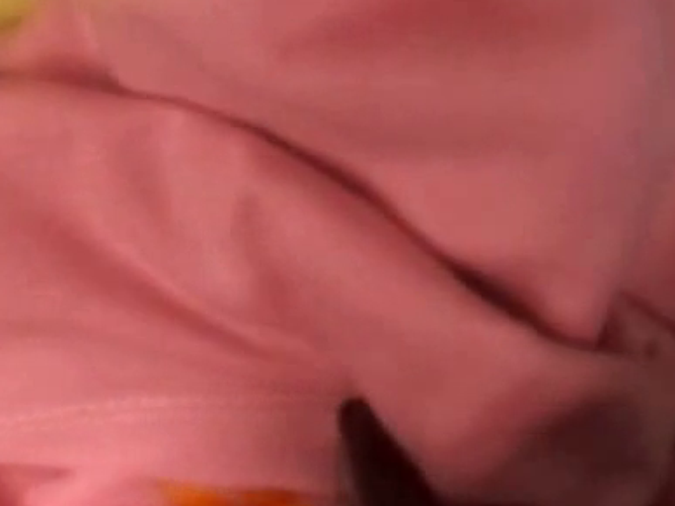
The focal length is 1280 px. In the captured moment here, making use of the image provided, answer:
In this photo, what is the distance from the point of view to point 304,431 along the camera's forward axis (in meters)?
0.170

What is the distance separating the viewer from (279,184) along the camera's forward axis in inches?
6.13

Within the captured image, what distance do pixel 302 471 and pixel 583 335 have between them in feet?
0.145

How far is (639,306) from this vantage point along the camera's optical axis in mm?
161

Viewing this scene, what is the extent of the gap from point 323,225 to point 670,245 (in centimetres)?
4.2

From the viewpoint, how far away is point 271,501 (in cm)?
17.7

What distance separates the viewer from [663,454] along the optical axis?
153 millimetres

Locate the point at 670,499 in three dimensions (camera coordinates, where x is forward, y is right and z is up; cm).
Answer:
(16.4, 4.2, -3.1)

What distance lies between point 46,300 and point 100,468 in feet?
0.090

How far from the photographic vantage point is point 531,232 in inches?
5.89

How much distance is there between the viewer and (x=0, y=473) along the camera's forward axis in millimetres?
189

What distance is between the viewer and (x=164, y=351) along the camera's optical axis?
16.8cm

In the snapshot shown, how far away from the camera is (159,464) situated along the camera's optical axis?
0.575 feet

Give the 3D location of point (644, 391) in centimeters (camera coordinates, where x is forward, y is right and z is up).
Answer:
(15.1, 3.5, -1.6)

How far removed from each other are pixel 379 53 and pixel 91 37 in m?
0.038

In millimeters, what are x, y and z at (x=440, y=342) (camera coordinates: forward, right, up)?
(150, 12, -11)

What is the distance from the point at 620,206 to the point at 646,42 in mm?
18
